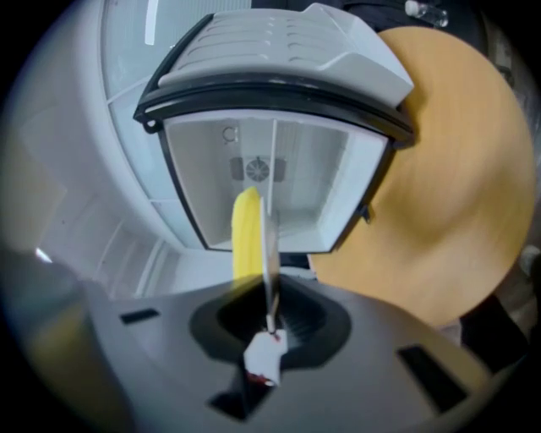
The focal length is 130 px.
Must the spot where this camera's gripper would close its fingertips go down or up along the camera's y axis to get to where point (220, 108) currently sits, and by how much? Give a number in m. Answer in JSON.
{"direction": "up", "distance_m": 0.196}

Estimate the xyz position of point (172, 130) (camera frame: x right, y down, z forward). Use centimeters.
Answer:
(-17.3, -14.4, 16.3)

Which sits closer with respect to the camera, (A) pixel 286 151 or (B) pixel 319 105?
(B) pixel 319 105

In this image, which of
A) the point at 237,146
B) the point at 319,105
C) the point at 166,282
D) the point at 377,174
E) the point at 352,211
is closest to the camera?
the point at 319,105

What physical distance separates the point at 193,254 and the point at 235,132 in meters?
2.286

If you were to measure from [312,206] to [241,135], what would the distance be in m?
0.374

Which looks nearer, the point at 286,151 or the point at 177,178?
the point at 177,178

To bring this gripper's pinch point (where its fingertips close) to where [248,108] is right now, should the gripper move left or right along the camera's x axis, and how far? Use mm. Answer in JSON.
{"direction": "left", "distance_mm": 26}

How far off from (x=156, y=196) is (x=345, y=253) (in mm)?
1667

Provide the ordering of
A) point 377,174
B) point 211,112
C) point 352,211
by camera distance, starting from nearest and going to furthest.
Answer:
point 211,112
point 377,174
point 352,211

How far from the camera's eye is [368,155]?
216 millimetres

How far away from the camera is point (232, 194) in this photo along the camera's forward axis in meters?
0.479

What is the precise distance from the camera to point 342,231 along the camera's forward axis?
333 millimetres

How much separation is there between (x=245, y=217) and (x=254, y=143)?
320 millimetres

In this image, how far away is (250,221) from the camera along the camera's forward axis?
0.403 feet

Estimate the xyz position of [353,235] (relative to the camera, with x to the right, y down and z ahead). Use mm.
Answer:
(237, 63, 331)

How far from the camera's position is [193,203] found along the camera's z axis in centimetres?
27.0

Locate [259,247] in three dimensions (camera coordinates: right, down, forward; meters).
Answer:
(-0.011, 0.031, 0.117)

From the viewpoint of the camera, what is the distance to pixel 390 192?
0.211 meters

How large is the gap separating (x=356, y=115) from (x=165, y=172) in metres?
1.338

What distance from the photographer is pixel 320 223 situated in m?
0.445

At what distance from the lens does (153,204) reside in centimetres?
116.5

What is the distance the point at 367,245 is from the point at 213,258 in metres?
2.175

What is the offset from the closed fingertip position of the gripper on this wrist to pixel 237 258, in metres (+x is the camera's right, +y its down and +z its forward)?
(-0.026, -0.010, 0.011)

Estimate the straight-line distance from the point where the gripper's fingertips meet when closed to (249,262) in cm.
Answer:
1.8

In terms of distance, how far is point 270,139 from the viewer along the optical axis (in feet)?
1.144

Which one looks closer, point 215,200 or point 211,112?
point 211,112
